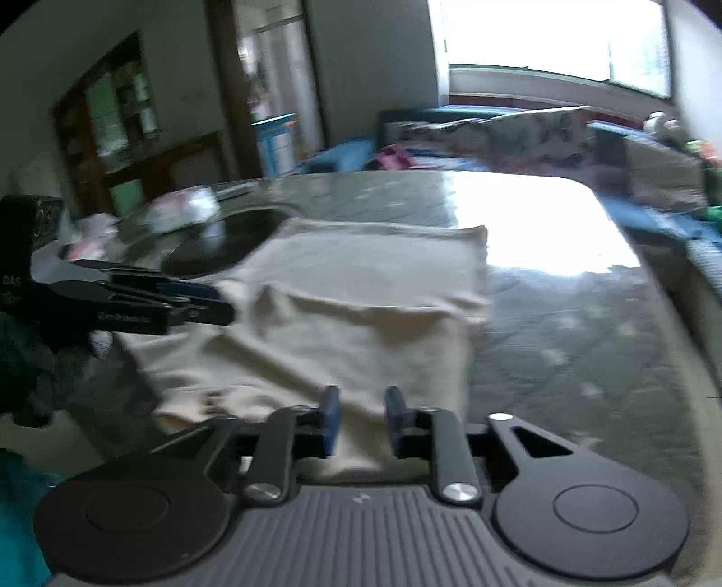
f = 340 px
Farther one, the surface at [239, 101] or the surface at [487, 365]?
surface at [239, 101]
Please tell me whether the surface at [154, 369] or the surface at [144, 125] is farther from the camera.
surface at [144, 125]
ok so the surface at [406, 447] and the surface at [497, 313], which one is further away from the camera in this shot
surface at [497, 313]
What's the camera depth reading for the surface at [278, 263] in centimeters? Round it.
38
